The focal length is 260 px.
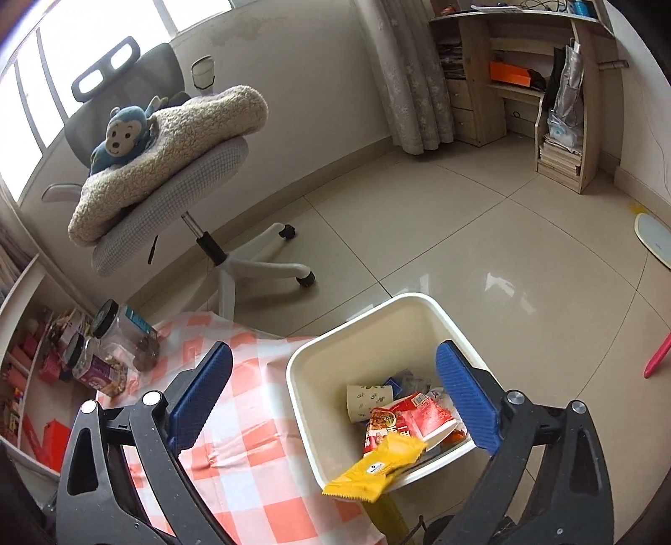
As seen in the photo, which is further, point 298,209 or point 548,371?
point 298,209

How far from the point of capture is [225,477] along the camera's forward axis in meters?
0.247

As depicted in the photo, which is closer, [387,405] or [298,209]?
[387,405]

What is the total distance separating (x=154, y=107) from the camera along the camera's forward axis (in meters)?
0.469

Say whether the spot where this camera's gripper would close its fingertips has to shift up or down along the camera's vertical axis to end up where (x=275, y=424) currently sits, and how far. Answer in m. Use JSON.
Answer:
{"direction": "down", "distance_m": 0.161}

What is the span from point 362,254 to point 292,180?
667 millimetres

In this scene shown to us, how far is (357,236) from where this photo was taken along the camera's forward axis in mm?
928

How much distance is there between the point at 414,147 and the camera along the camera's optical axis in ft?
3.635

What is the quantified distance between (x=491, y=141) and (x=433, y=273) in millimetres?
1003

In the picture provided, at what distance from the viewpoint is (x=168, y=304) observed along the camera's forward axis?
113.1cm

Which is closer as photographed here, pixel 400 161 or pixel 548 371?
pixel 548 371

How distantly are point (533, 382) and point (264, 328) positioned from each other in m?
0.762

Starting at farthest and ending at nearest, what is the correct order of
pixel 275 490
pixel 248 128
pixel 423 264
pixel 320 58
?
1. pixel 320 58
2. pixel 423 264
3. pixel 248 128
4. pixel 275 490

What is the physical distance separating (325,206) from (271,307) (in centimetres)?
55.4

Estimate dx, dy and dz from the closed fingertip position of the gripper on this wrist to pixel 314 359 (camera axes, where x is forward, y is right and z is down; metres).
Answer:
(0.231, -0.032, 0.086)

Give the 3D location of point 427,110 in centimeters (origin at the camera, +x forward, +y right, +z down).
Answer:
(96.8, 42.5, -76.0)

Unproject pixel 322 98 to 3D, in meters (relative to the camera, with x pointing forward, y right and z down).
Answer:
(1.067, -0.065, -0.872)

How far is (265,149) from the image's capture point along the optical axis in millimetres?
1125

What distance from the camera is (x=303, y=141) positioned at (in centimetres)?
117.1

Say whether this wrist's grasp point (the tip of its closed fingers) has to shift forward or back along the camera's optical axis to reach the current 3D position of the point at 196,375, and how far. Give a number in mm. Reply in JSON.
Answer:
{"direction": "back", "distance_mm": 45}

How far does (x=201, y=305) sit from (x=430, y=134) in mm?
1251

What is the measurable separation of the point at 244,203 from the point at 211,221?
20.0 cm

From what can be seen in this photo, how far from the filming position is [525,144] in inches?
39.07

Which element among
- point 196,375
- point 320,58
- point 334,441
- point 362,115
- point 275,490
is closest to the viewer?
point 196,375

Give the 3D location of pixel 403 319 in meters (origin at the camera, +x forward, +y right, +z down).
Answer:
(0.368, 0.099, 0.067)

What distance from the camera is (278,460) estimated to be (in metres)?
0.253

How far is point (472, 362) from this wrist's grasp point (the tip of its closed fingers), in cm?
21.2
